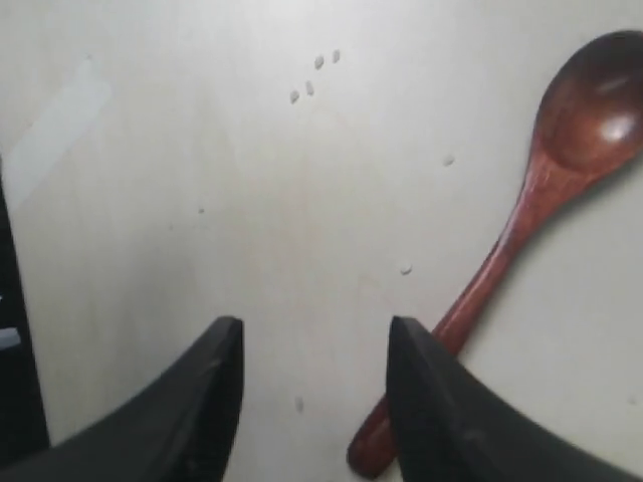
Relative to the camera, is the spot at column 175, row 176 farther off than the spot at column 640, row 148? Yes or no?
Yes.

The spot at column 520, row 257: more than 400 mm from the lens or not? Yes or no?
No.

How far does the spot at column 638, row 182 lie from the point of view of this shot in millimeters? Reply in plain English.
Depth: 180 mm.

So how far is the spot at column 520, row 257 from the spot at column 638, row 182 in millimeters? Reply in plain English.
It comes to 49 mm.

